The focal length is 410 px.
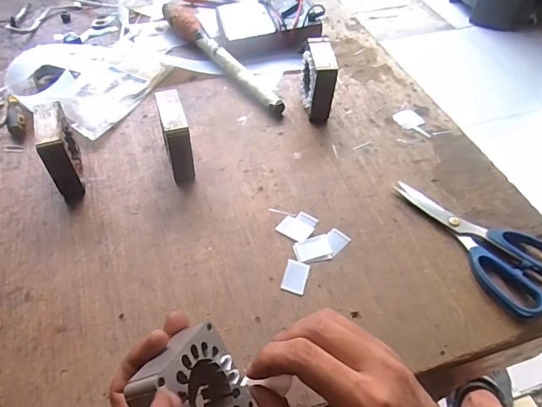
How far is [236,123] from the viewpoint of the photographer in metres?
0.532

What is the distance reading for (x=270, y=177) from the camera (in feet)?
1.551

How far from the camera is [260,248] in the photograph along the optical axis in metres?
0.413

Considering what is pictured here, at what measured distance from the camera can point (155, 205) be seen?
1.452 ft

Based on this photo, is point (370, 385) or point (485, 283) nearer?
point (370, 385)

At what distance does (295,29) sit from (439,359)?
483 mm

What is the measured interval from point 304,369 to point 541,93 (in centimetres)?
190.7

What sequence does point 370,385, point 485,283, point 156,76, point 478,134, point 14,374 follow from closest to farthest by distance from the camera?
point 370,385 < point 14,374 < point 485,283 < point 156,76 < point 478,134

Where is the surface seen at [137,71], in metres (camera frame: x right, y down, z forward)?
(-0.191, -0.189, 0.582)

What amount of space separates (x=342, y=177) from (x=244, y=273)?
6.64 inches

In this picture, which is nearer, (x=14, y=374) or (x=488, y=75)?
(x=14, y=374)

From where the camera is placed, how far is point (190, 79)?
0.585m

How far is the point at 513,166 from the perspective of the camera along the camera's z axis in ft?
5.033

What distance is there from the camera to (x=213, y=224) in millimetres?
428

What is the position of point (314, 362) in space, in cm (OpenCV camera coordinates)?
(2.4, 8.8, 22.6)

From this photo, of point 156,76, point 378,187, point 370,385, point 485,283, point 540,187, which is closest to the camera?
point 370,385

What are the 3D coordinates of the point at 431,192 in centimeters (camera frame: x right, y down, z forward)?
(17.8, -1.1, 47.2)

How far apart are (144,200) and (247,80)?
0.221 metres

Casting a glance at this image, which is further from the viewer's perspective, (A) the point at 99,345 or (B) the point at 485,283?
(B) the point at 485,283

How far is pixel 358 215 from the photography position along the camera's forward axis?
1.465 ft

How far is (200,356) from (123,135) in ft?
1.107

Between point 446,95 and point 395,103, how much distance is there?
4.226ft

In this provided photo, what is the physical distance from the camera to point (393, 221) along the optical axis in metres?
0.444
